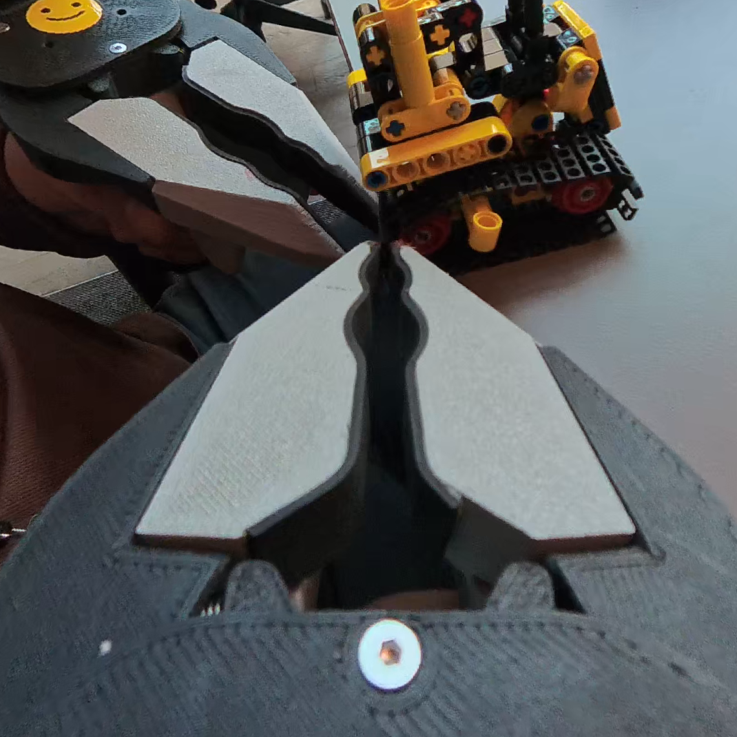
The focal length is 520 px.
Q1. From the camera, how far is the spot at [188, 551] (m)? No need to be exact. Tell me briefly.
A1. Roughly 0.07 m from the viewpoint.

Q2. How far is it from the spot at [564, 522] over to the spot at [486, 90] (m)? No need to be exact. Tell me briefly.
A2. ~0.11 m

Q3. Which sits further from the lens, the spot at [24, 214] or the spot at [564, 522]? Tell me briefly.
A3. It would be the spot at [24, 214].

